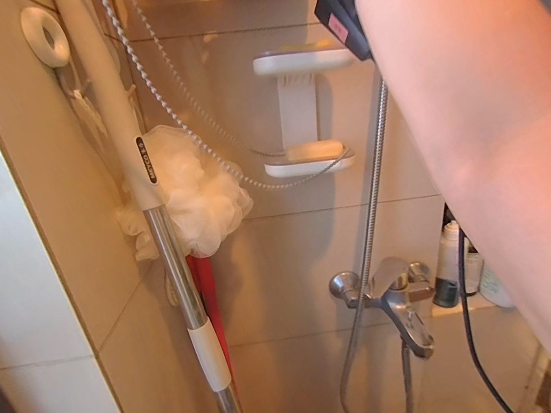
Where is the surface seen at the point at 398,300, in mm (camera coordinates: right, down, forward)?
(219, 168, 495)

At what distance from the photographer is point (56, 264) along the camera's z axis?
0.731 feet

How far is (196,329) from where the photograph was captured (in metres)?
0.343

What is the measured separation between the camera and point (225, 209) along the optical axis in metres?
0.350

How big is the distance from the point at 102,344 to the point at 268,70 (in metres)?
0.349

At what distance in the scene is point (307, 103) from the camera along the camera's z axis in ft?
1.436

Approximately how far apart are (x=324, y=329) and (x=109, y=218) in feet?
1.672

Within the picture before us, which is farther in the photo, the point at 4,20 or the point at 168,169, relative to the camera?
the point at 168,169

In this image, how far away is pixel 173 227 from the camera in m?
0.318

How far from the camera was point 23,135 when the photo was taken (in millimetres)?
207

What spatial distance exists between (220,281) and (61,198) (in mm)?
345

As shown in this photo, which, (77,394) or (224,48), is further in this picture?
(224,48)

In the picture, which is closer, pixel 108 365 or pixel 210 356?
pixel 108 365

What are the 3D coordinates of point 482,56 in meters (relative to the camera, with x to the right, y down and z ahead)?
(0.107, -0.077, 0.143)

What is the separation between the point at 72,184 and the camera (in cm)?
25.5

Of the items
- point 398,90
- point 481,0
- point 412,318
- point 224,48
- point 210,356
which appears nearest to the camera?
point 481,0

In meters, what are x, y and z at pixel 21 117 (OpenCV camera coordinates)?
(-0.189, -0.066, 0.207)

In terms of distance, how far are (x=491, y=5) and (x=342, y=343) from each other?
65.2 cm

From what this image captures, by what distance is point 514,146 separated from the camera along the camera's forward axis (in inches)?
5.53

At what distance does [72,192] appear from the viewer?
0.254 m

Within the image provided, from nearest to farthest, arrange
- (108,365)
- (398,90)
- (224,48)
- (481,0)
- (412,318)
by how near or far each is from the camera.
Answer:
(481,0) → (398,90) → (108,365) → (224,48) → (412,318)

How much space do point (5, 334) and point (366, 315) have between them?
605mm
